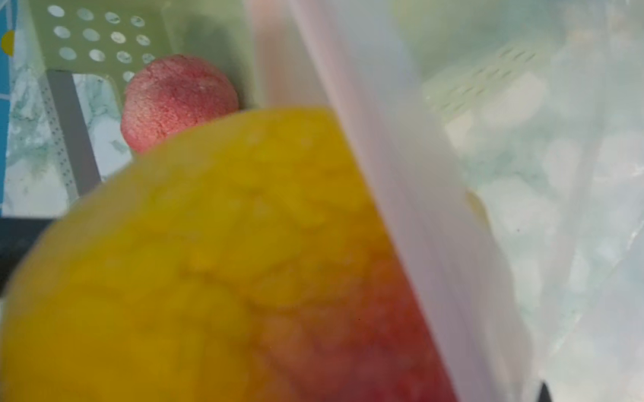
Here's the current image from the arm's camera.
The point at (610, 237) — depth?
[A] 23 centimetres
[B] 76 centimetres
[C] 41 centimetres
=> [A]
Depth estimate for the point at (61, 2), please.
[A] 41 centimetres
[B] 19 centimetres
=> [A]
From this vantage point, how far off is the point at (500, 181)?
[A] 61 centimetres
[B] 26 centimetres
[C] 40 centimetres
=> [B]
What's the camera's distance to the point at (174, 11)?
[A] 42 centimetres
[B] 444 centimetres
[C] 93 centimetres
[D] 203 centimetres
=> [A]
Is it the point at (613, 52) or the point at (25, 169) that's closer to the camera?
[A] the point at (613, 52)
[B] the point at (25, 169)
=> [A]
what is distance of the point at (642, 246) to the camera
[A] 10 centimetres
[B] 22 centimetres
=> [B]
